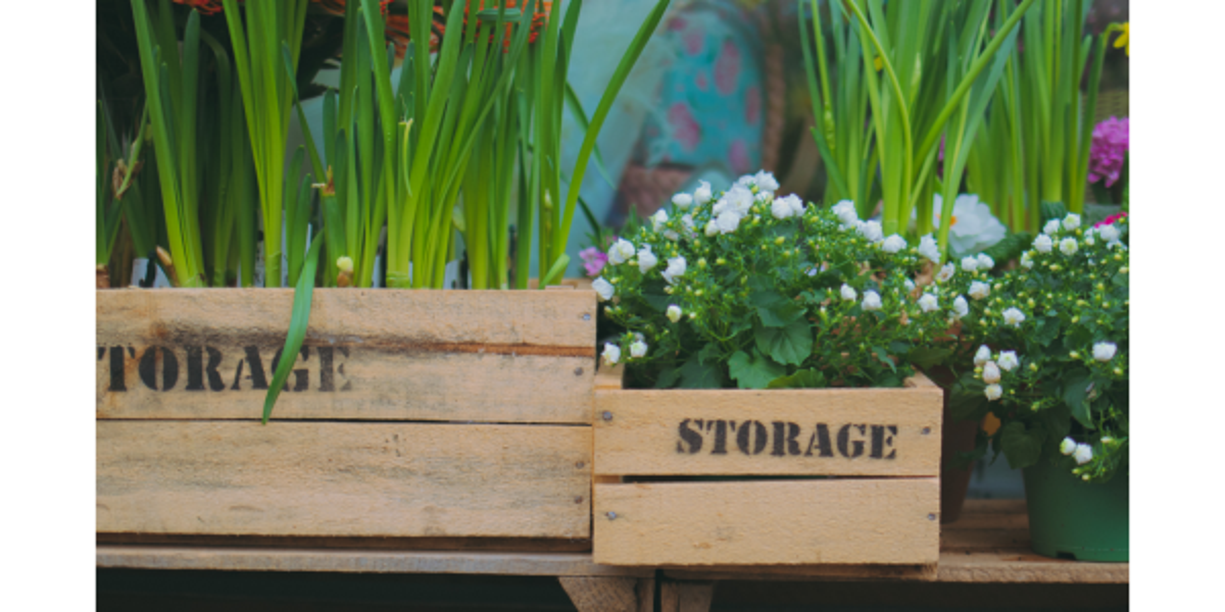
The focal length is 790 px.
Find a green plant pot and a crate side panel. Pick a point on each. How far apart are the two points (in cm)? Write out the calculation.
Green plant pot: pixel (1079, 515), depth ≈ 56.8 cm
Crate side panel: pixel (339, 478), depth ≈ 55.7 cm
Gap across the image ≈ 52.6 cm
Depth gap = 56.8 - 55.7 = 1.1 cm
Total distance = √(gap across the image² + depth gap²) = √(52.6² + 1.1²) = 52.6 cm
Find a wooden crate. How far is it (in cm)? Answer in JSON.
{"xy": [344, 417], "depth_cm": 56.0}
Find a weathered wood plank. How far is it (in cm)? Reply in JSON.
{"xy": [348, 355], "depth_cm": 55.7}
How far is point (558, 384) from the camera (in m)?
0.555
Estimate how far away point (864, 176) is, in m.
0.695
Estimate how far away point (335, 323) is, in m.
0.556
